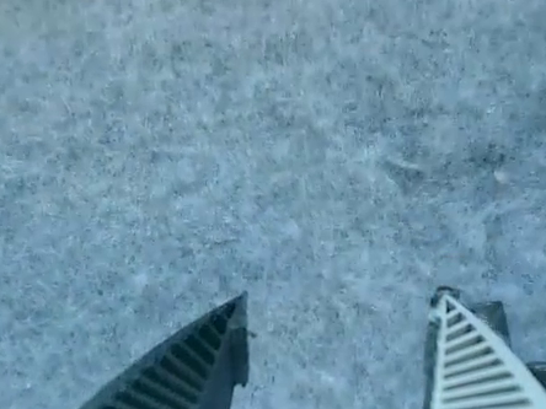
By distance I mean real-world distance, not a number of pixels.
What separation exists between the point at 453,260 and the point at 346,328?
0.142 ft

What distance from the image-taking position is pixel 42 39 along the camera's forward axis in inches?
8.82

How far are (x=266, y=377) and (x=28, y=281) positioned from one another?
9.3cm

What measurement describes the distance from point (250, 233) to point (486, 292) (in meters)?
0.08

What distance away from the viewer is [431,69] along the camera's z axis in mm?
204

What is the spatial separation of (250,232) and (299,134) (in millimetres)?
40

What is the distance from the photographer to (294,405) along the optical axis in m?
0.18

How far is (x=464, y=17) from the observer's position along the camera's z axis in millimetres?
207

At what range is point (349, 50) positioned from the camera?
0.21 m

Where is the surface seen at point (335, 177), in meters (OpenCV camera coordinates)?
(0.022, -0.010, 0.198)

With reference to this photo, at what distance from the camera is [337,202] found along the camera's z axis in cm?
19.6

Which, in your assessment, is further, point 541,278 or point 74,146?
point 74,146

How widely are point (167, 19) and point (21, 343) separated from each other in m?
0.13

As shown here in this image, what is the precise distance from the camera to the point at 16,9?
0.23m

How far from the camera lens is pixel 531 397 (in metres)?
0.10

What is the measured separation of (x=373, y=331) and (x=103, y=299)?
3.75 inches

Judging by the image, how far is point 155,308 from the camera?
0.20 metres

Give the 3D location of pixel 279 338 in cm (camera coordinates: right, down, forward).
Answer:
(0.2, 4.6, 18.8)

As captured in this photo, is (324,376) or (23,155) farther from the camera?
(23,155)

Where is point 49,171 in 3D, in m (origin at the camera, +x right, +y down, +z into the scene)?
(-0.084, -0.012, 0.211)
